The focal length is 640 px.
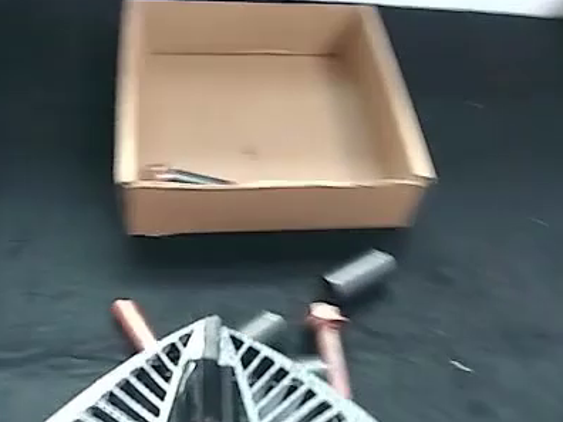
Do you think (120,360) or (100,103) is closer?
(120,360)

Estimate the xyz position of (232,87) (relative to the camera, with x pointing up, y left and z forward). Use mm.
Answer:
(74, 30, 390)

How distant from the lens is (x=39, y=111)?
14.16 inches

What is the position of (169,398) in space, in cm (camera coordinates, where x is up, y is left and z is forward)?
(-3.0, 1.8, 10.1)

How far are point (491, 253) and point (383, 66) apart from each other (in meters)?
0.12

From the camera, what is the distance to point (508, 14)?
47.9 cm

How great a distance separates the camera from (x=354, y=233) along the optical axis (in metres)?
0.33

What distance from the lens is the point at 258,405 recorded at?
0.339ft

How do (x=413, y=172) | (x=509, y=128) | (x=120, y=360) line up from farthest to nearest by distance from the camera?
(x=509, y=128) → (x=413, y=172) → (x=120, y=360)

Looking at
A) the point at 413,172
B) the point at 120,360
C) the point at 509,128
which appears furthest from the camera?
the point at 509,128

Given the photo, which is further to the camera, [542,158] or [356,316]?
[542,158]

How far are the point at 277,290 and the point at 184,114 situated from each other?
0.13 metres

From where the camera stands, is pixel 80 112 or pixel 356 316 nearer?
pixel 356 316

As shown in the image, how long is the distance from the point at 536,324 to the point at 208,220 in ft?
0.55

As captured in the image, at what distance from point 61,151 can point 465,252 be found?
8.64 inches

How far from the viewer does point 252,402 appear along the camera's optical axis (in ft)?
0.34

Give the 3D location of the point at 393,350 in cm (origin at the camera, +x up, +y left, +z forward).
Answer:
(-6.4, -5.1, 29.3)

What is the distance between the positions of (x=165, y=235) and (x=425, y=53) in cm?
22.9

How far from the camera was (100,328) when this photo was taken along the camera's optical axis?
0.28 metres

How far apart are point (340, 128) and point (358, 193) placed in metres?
0.08

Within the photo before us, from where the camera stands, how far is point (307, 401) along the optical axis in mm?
103

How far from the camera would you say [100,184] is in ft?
1.09

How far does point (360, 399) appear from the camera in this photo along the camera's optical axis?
0.28 metres
